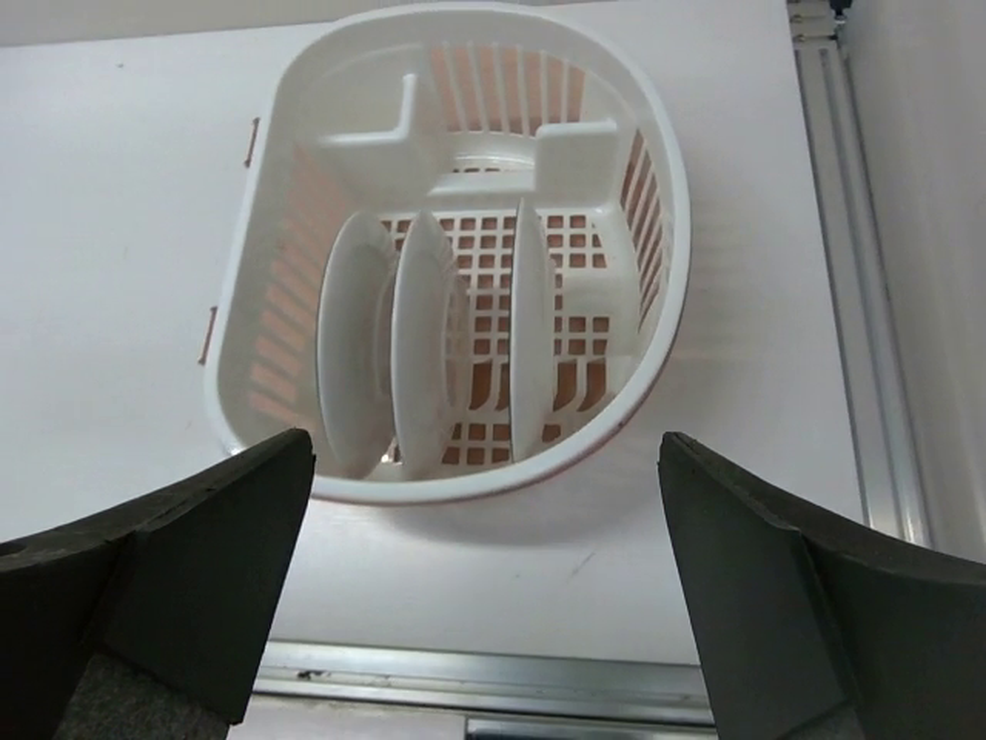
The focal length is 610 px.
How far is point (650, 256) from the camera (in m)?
0.489
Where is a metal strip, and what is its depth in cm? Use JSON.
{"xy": [878, 409], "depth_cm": 52.6}
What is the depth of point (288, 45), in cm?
72.9
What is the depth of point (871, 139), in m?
0.614
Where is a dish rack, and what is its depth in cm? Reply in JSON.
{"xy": [490, 134], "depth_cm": 61.1}
